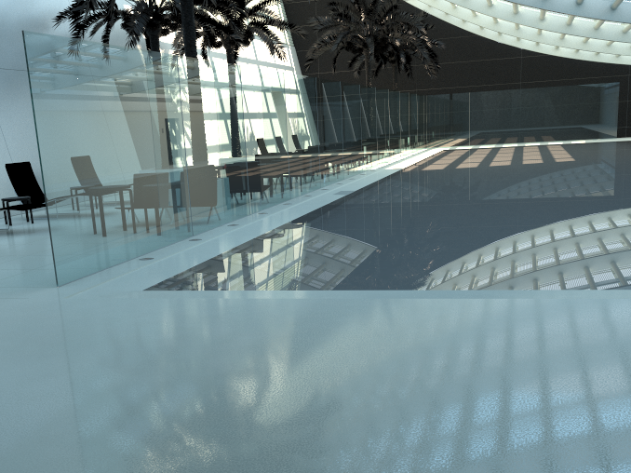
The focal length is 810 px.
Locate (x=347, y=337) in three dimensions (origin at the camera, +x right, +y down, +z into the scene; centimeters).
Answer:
(24, 76, 608)

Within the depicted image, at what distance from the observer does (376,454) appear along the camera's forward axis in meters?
3.84

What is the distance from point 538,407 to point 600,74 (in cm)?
4130

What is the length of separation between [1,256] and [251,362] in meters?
7.29

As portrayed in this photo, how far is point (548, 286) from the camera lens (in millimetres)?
7789

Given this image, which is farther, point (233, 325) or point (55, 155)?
point (55, 155)

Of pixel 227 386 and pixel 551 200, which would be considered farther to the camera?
pixel 551 200

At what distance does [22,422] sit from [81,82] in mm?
5852

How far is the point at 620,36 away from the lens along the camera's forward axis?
30406 millimetres

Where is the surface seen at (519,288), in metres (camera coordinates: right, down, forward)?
(1.93, 0.50, 7.77)

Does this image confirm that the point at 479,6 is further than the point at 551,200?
Yes

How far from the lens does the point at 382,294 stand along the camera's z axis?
7.72 meters

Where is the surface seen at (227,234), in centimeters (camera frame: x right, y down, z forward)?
(-138, -3, 1284)

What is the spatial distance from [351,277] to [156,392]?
4101mm

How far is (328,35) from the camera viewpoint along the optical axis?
33816mm

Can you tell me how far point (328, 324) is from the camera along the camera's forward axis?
6.52 m

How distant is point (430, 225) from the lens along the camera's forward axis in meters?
12.7

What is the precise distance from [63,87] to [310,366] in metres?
5.32

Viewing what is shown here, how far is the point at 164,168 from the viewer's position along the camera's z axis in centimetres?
1168

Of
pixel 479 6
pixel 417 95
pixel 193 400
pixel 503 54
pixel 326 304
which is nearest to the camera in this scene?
pixel 193 400

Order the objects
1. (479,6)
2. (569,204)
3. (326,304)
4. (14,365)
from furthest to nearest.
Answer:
(479,6) > (569,204) > (326,304) > (14,365)

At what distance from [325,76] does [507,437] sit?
42979 mm

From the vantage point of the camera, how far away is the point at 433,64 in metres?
40.9
